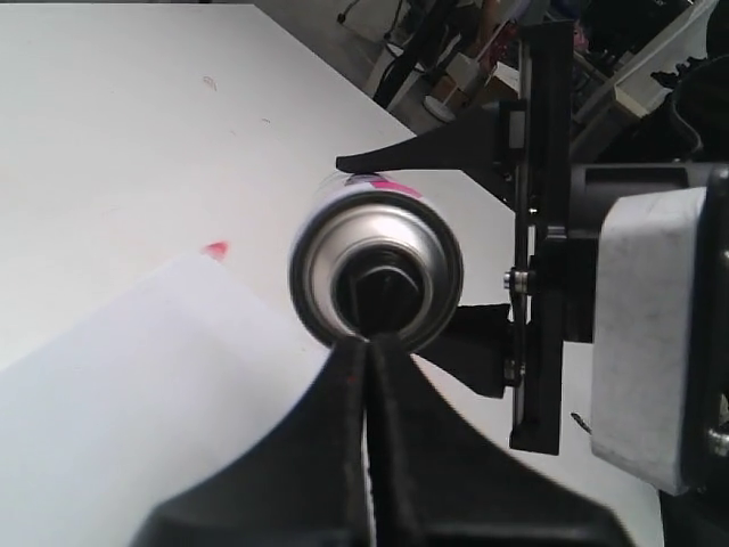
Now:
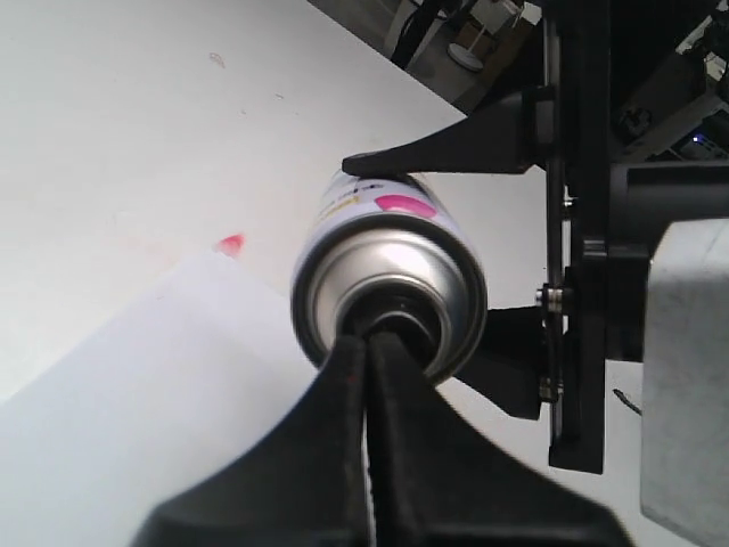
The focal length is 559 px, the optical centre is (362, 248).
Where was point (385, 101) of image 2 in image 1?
[366, 135]
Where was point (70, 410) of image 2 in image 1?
[56, 386]
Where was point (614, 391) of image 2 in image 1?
[572, 415]
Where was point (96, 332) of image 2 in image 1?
[84, 317]
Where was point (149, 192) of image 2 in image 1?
[140, 195]
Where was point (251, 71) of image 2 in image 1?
[240, 96]
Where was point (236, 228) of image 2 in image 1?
[220, 236]
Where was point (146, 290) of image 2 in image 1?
[134, 283]
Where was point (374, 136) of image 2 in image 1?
hidden
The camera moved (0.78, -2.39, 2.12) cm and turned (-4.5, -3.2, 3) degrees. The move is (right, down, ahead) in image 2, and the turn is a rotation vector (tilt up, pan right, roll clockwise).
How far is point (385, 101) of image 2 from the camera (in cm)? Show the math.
Match in image 1: (366, 135)
Lens distortion: small
With the camera's turn undone = (366, 135) rotated by (4.5, 3.2, -3) degrees = (390, 87)
Parallax in y = 87 − 101 = -14 px
Pixels from centre = 87 − 248 = -161 px
Depth = (focal length × move down − pixels from centre × move ahead) ÷ parallax = (559 × (-2.39) − (-161) × 2.12) ÷ (-14) = (-1336.01 − (-341.32)) ÷ (-14) = -994.69 ÷ (-14) = 71.0 cm
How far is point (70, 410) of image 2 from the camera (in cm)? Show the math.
Match in image 1: (56, 386)
Lens distortion: small
With the camera's turn undone = (56, 386) rotated by (4.5, 3.2, -3) degrees = (106, 351)
Parallax in y = 351 − 410 = -59 px
Pixels from centre = 351 − 248 = 103 px
Depth = (focal length × move down − pixels from centre × move ahead) ÷ parallax = (559 × (-2.39) − 103 × 2.12) ÷ (-59) = (-1336.01 − 218.36) ÷ (-59) = -1554.37 ÷ (-59) = 26.3 cm
